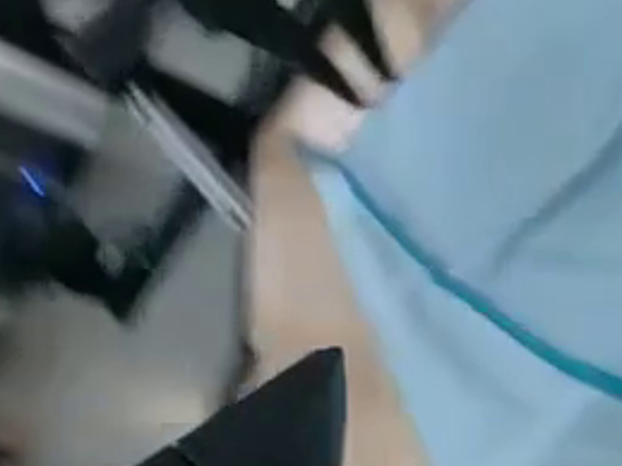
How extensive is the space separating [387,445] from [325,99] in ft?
1.07

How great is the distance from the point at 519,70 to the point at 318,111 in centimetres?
25.7

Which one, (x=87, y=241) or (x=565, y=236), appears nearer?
(x=565, y=236)

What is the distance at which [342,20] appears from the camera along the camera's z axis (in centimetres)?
34.6

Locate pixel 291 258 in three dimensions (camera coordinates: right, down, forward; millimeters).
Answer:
(-11, 17, 533)

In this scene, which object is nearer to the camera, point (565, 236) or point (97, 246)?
point (565, 236)

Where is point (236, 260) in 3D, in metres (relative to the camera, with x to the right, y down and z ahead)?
(-0.056, 0.022, 0.638)

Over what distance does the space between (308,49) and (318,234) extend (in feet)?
0.60

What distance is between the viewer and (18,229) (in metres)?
0.81

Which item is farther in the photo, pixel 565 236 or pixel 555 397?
pixel 565 236

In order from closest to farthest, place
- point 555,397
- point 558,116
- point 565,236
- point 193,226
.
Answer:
point 555,397, point 565,236, point 558,116, point 193,226

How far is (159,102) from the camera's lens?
2.262ft

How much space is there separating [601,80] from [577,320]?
0.10m

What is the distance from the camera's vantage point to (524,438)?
26.3cm

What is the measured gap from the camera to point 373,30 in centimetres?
34.9

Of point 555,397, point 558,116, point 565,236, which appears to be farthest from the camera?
point 558,116

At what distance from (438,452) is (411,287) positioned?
9.2 cm

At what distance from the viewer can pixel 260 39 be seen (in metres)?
0.33

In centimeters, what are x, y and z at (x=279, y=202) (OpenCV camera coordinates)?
(-2.1, -2.2, 59.7)

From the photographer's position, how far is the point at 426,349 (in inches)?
13.44

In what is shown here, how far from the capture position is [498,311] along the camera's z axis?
30.5 cm

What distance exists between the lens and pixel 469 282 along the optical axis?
1.084ft

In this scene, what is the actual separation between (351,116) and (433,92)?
107 millimetres
